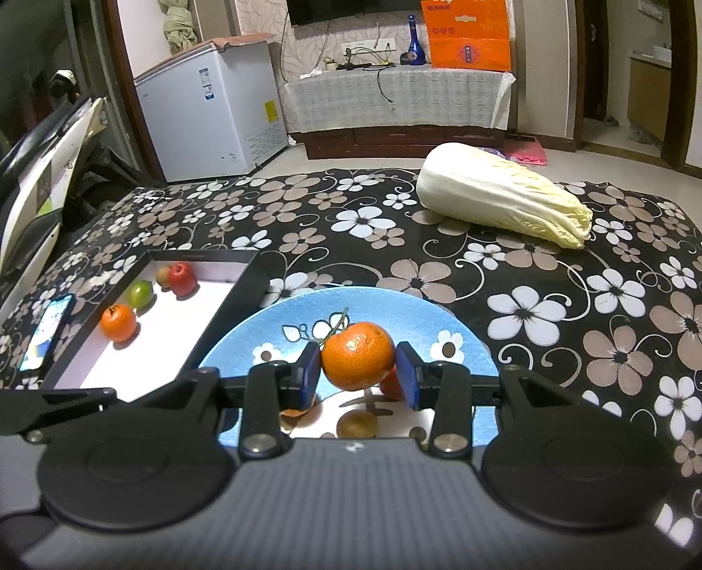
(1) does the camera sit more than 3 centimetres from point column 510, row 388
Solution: yes
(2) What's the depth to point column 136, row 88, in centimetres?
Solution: 160.4 centimetres
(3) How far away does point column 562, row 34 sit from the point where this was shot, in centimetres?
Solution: 122.7 centimetres
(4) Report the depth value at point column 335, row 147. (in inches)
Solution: 72.3 inches
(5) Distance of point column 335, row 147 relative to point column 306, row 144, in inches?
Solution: 7.4 inches
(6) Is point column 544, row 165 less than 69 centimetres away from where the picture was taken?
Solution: no
